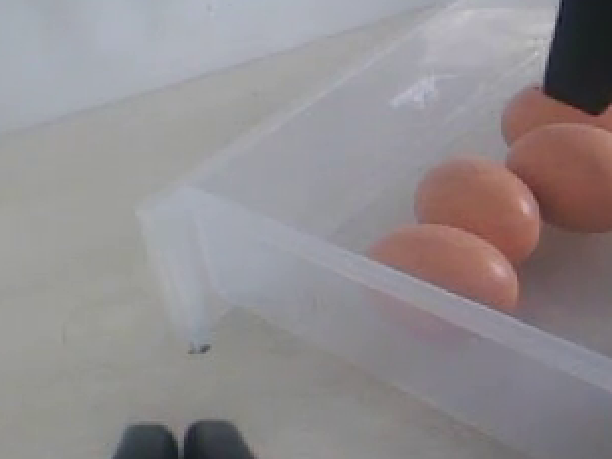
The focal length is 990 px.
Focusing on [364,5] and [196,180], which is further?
[364,5]

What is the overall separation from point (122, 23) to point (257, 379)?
266 millimetres

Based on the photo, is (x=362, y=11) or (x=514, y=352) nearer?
(x=514, y=352)

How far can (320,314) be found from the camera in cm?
32.1

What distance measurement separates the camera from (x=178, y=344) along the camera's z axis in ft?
1.176

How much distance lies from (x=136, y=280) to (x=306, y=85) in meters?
0.174

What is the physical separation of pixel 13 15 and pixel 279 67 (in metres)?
0.145

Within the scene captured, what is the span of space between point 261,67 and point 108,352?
0.241m

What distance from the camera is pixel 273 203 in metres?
0.371

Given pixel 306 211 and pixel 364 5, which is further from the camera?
pixel 364 5

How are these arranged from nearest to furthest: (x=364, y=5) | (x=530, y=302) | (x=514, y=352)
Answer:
1. (x=514, y=352)
2. (x=530, y=302)
3. (x=364, y=5)

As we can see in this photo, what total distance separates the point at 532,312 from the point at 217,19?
11.06 inches

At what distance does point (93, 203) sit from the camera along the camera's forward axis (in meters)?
0.457

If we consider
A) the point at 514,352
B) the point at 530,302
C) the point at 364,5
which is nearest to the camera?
the point at 514,352

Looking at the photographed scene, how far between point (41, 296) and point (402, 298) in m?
0.182

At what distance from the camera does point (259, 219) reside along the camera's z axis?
30.8 centimetres

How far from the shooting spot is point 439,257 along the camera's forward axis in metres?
0.324

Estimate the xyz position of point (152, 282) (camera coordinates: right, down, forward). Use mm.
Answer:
(-61, 21, 394)

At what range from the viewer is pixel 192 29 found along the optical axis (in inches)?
21.56

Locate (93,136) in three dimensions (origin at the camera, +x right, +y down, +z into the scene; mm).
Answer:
(-112, -49, 517)

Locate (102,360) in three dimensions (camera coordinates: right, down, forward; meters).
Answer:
(-0.075, 0.048, 0.358)

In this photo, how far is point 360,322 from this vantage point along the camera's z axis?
30.6 cm

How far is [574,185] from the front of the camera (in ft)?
1.186
